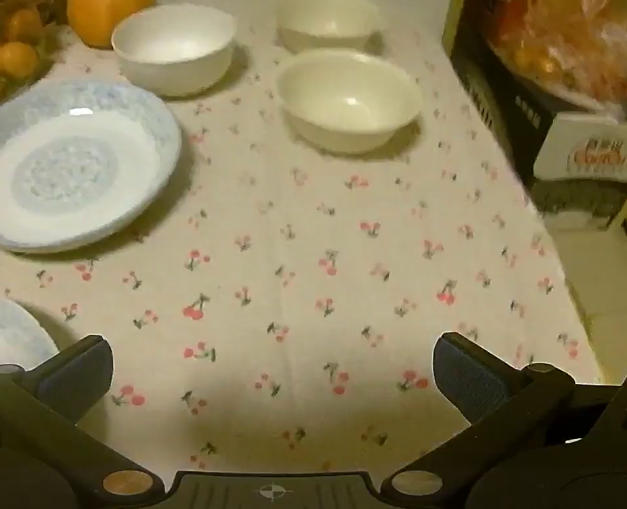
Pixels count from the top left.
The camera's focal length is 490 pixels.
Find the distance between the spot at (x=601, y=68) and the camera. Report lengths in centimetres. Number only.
60.9
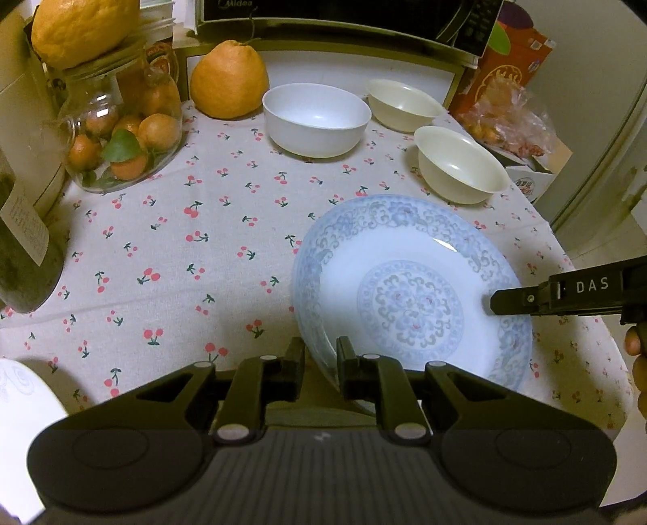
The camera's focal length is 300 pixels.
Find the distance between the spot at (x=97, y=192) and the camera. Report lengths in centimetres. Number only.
21.5
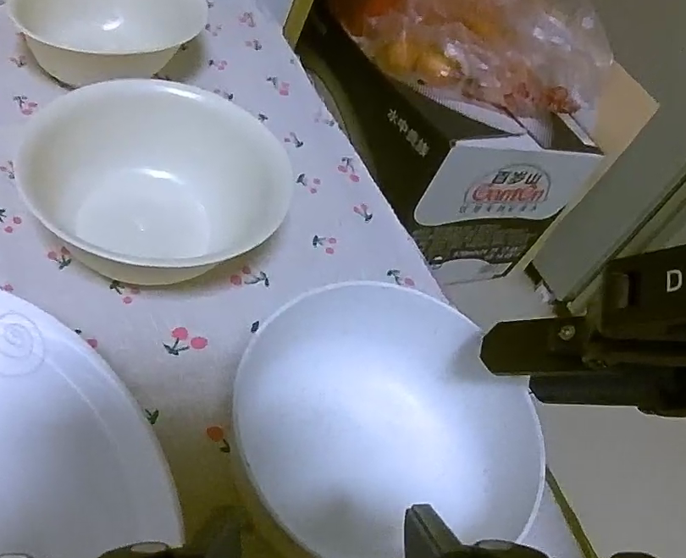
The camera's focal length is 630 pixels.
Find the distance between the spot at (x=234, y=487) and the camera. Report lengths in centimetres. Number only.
21.1
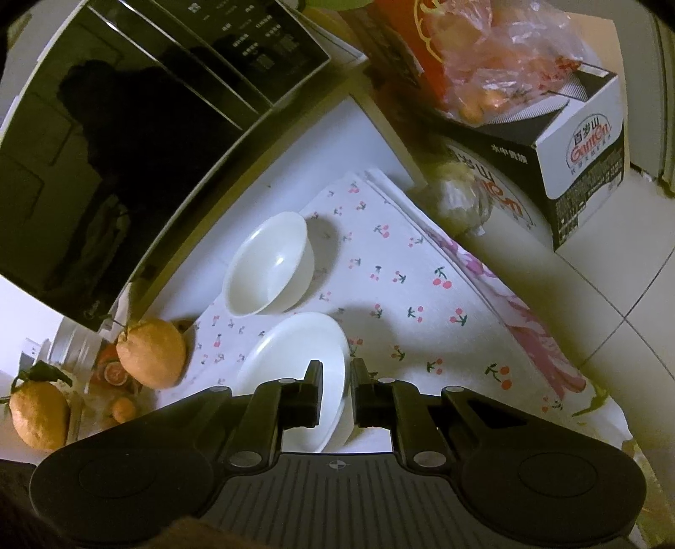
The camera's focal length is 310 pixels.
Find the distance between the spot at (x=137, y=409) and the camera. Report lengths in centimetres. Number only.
34.9
